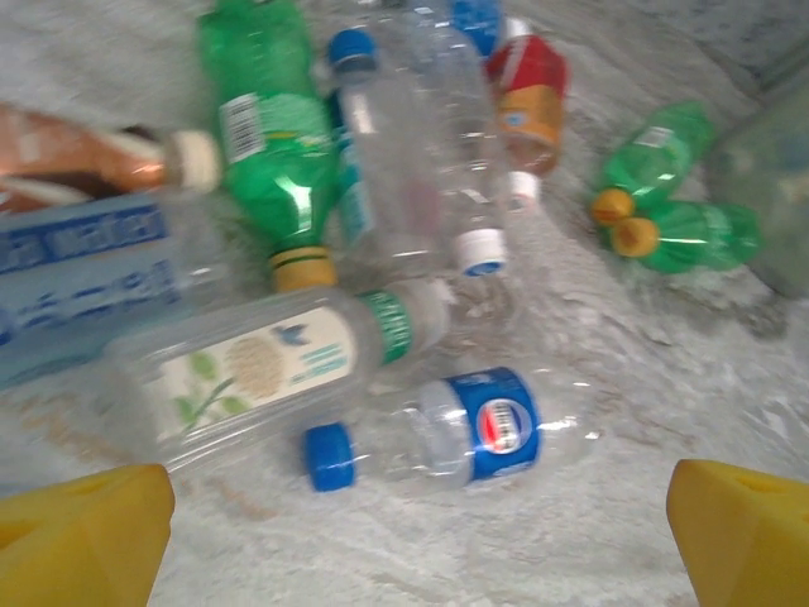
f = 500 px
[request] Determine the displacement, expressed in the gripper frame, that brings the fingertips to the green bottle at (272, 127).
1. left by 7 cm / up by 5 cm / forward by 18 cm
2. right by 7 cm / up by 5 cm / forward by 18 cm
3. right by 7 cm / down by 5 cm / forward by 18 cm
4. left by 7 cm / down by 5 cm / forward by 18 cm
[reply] 1
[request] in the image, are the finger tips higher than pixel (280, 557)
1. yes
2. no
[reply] 1
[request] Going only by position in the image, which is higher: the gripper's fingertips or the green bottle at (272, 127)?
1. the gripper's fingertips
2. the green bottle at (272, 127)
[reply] 2
